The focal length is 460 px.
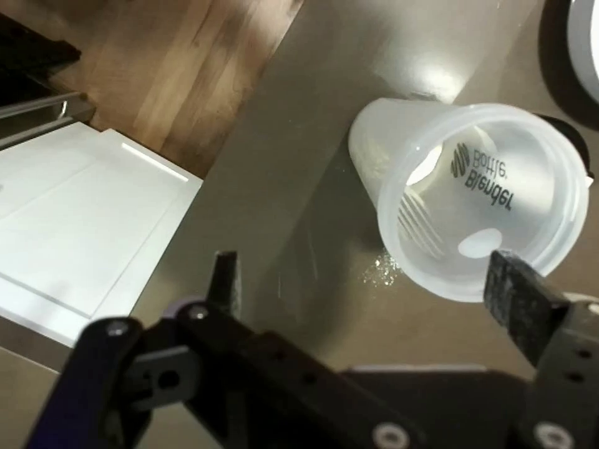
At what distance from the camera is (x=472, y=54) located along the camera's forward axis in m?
0.361

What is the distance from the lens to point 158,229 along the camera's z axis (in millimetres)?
831

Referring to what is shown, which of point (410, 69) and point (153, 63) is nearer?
point (410, 69)

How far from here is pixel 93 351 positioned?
0.319ft

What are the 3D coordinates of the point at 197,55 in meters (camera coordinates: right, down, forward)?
(-0.267, -0.442, 1.184)

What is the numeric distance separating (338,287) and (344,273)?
0.61 inches

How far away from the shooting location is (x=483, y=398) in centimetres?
8.9

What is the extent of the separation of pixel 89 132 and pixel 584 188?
1.105 meters

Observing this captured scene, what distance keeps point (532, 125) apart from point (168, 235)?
714 millimetres

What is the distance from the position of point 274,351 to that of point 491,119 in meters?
0.159

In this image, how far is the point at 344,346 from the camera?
450 mm

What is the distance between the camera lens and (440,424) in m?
0.083

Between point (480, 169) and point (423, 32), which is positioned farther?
point (423, 32)

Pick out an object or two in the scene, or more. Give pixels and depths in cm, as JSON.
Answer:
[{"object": "bottle", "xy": [477, 206], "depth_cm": 29.2}]

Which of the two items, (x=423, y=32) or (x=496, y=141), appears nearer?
(x=496, y=141)

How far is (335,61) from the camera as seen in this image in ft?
1.175

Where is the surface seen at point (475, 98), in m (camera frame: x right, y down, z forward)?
(0.140, -0.101, 0.373)

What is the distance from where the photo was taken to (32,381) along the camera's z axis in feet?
1.476
